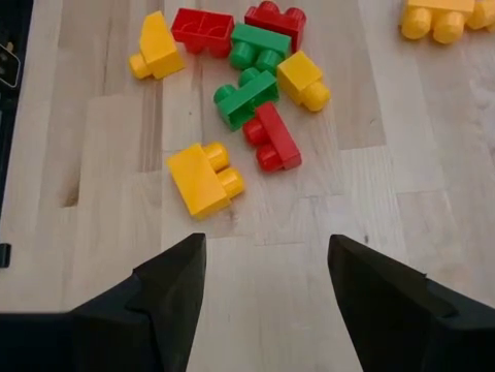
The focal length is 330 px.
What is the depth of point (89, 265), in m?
0.337
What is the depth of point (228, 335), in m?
0.303
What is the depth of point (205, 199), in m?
0.310
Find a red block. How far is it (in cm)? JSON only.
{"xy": [264, 129], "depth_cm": 32.8}
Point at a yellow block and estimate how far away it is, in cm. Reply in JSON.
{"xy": [159, 61], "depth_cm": 36.4}
